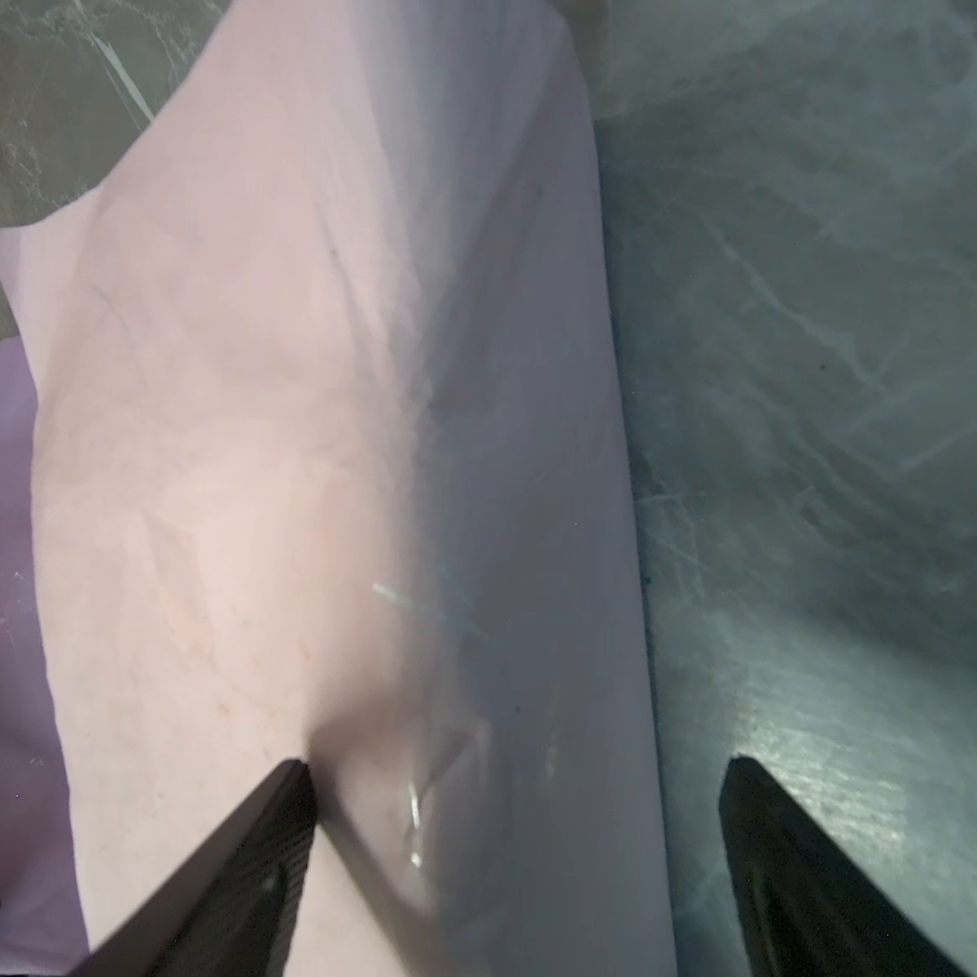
Please find the distance between the paper located at 332,646 and the gripper's fingertips. Tell me briefly.
=> Looks like 3.8 cm.
